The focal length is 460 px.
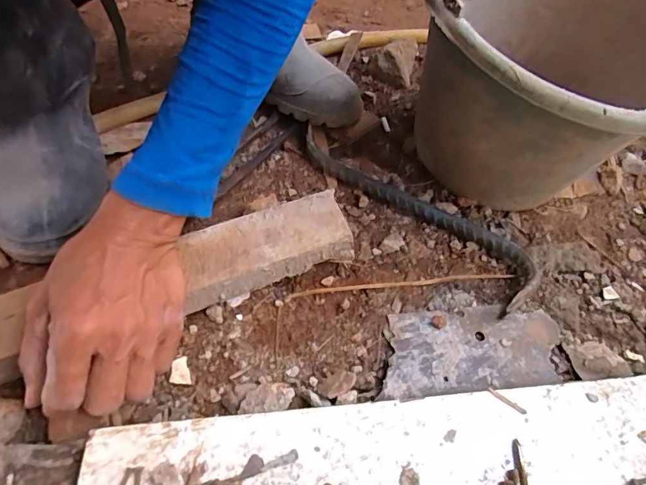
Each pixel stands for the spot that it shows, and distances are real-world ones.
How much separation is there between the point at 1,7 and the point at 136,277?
0.569 ft

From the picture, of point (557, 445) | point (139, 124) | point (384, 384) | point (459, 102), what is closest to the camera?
point (557, 445)

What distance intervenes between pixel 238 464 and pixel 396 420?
0.105 m

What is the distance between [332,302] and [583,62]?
14.98 inches

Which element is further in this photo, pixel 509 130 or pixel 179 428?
pixel 509 130

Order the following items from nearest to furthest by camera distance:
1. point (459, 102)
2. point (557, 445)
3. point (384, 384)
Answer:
point (557, 445) < point (384, 384) < point (459, 102)

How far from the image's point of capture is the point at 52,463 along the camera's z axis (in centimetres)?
32.5

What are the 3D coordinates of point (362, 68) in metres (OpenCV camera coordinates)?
(0.054, -0.230, 0.599)

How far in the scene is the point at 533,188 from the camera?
0.432 m

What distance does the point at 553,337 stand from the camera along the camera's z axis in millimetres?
396

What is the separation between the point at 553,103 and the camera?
314 mm

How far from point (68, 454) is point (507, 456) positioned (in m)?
0.289

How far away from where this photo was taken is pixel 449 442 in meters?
0.309

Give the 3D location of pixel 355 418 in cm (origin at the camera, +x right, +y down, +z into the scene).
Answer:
(2.4, 11.9, 31.9)

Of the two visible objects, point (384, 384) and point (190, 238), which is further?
point (190, 238)

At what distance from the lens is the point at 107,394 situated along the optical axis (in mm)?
315

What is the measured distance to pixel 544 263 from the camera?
0.463 meters

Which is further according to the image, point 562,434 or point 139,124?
point 139,124

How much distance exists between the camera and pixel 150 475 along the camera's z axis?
0.983 ft

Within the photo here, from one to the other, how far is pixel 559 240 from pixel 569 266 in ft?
0.108

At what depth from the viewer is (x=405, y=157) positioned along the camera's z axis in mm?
533

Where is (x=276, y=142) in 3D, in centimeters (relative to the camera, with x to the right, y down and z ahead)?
(-5.1, -11.3, 52.4)

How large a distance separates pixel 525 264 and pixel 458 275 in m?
0.065
